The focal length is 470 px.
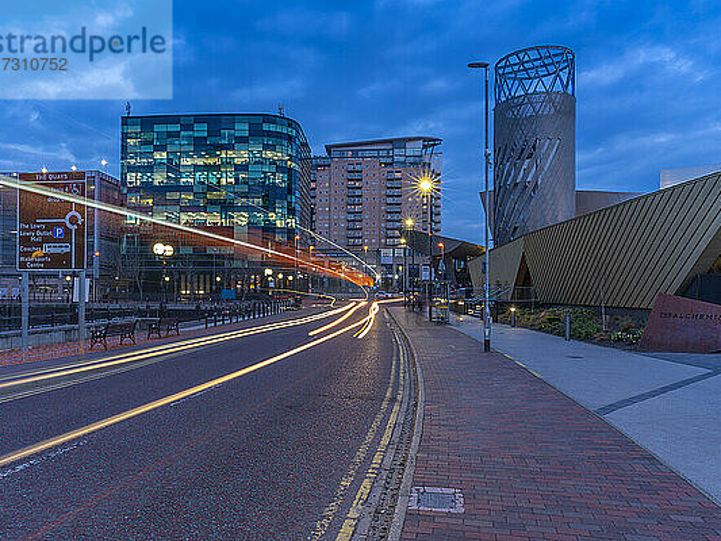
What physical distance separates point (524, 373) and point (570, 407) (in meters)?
3.38

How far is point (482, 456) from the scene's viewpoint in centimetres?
589

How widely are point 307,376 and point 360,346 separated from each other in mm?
6813

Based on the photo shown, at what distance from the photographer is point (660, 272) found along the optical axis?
19.8 m

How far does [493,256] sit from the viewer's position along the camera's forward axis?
1789 inches

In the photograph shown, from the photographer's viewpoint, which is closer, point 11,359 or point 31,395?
point 31,395

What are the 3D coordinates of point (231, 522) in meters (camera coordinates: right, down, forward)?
(-1.19, 2.34, 4.43)

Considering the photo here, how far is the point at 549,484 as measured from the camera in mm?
5014

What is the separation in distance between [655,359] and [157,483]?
1406 centimetres

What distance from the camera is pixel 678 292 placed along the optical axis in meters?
18.6

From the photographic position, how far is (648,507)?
14.7ft

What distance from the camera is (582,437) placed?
661cm

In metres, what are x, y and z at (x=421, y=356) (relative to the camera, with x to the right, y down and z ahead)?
(1.96, 2.75, 15.11)

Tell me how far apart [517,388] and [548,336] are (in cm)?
1245

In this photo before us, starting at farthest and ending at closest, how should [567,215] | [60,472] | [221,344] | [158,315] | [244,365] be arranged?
[567,215], [158,315], [221,344], [244,365], [60,472]

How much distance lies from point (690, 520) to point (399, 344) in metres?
15.5

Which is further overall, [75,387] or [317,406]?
[75,387]

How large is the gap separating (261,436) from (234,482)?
1688 millimetres

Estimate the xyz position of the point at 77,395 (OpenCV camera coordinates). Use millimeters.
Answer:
(-5770, 2560, 9877)

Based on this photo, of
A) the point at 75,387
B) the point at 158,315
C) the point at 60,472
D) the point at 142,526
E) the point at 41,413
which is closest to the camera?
the point at 142,526

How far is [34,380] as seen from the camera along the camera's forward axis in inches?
428

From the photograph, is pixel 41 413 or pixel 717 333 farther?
pixel 717 333

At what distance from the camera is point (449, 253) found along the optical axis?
244 feet
